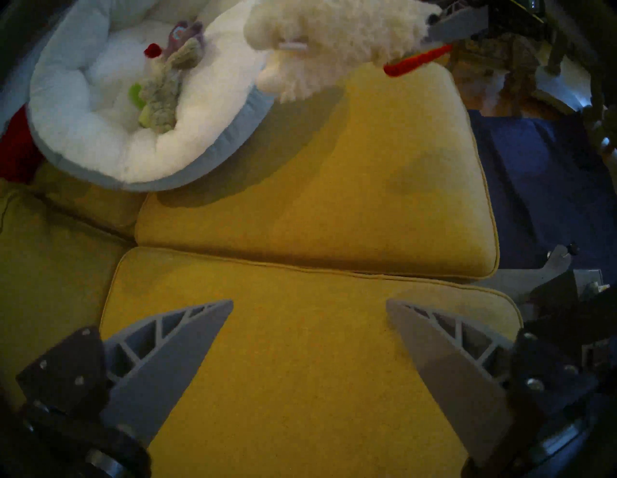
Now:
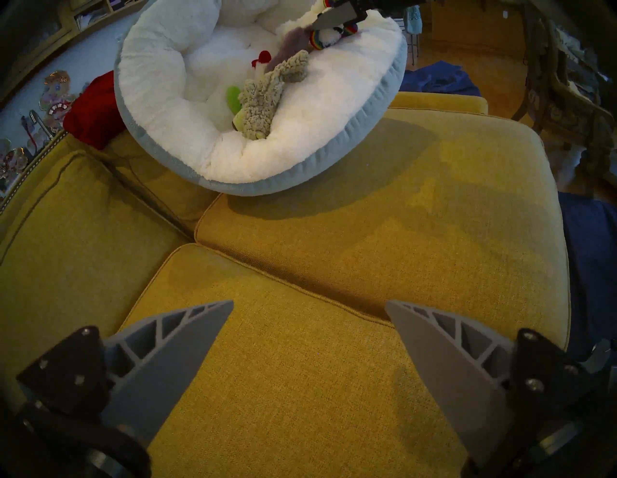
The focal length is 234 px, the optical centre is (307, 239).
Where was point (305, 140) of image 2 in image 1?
[210, 123]
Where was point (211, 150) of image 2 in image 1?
[126, 154]
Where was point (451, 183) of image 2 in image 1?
[360, 133]
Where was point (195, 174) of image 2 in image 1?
[116, 181]
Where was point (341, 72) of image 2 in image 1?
[232, 50]
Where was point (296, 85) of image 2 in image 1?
[192, 71]
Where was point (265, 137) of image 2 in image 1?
[173, 128]
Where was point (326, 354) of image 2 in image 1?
[277, 309]
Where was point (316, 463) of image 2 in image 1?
[290, 402]
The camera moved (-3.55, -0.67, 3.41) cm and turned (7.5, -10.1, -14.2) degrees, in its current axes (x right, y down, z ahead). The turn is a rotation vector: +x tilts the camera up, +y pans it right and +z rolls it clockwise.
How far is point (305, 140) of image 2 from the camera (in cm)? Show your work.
Match in image 1: (210, 123)
Lens distortion: too large to triangulate
Estimated depth ≈ 30.5 cm
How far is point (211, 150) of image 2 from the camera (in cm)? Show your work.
Match in image 1: (126, 154)
Lens distortion: too large to triangulate
Estimated depth ≈ 33.8 cm
